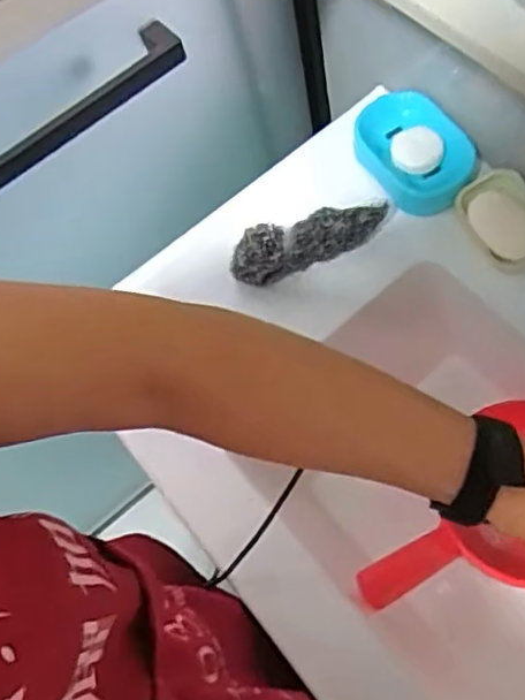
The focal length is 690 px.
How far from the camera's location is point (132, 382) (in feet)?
1.135

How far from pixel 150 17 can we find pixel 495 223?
0.424 metres

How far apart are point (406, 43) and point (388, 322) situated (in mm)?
338

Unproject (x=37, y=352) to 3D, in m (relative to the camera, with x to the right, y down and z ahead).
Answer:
(-0.097, 0.000, 0.307)

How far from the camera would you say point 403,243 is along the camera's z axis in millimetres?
744

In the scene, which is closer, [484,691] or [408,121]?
[484,691]

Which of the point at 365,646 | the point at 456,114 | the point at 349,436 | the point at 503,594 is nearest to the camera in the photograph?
the point at 349,436

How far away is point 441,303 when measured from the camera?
2.416 ft

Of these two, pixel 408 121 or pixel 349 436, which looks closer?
pixel 349 436

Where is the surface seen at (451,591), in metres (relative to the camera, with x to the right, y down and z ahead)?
(0.191, 0.239, 0.707)

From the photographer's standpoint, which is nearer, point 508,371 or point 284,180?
point 508,371

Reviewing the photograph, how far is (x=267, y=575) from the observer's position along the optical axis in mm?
664

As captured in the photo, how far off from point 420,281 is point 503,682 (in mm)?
396

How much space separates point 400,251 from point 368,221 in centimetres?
4.9

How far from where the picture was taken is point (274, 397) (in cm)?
37.2

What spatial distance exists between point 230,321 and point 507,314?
431 millimetres

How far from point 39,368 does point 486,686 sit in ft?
1.844

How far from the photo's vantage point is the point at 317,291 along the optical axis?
74.7 cm

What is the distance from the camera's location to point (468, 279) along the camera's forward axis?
0.718 m

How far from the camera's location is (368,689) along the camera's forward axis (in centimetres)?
64.6

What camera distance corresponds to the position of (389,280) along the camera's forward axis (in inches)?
29.04

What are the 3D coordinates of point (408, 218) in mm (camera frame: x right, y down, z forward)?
(163, -148, 754)

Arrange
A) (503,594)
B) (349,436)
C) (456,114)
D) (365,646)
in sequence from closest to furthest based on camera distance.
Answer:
(349,436), (365,646), (503,594), (456,114)
